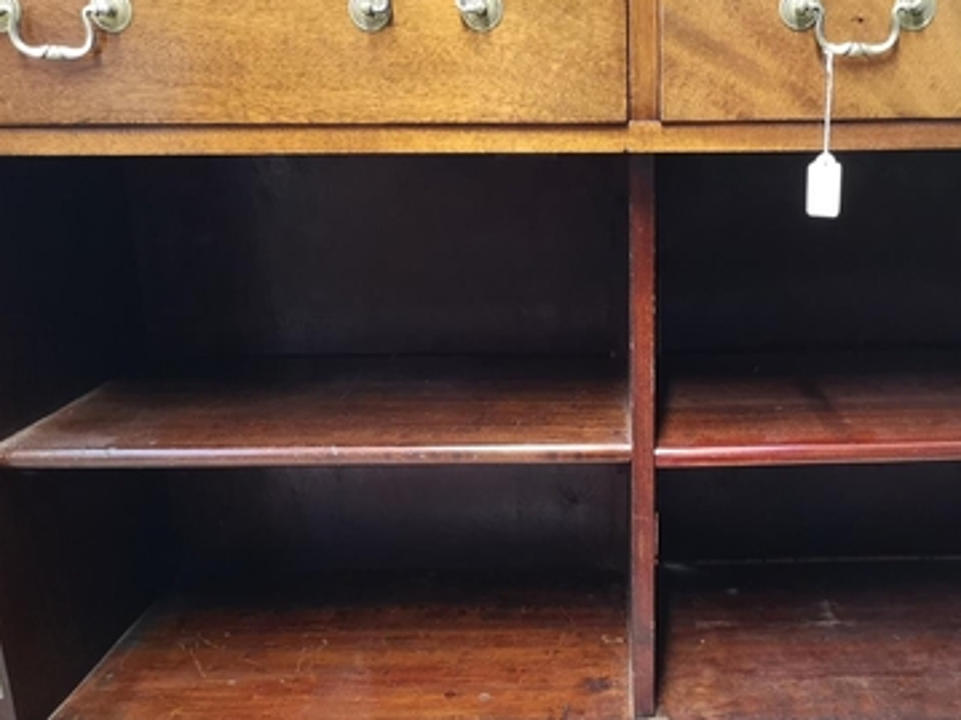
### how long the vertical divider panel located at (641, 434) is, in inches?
Roughly 16.3 in

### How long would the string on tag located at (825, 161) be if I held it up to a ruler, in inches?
Roughly 4.5 in

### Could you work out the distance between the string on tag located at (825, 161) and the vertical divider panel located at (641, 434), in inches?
Roughly 9.5 in

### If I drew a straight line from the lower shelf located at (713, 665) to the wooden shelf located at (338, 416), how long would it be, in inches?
Roughly 15.0 in

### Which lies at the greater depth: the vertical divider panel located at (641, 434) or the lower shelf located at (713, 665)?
The lower shelf

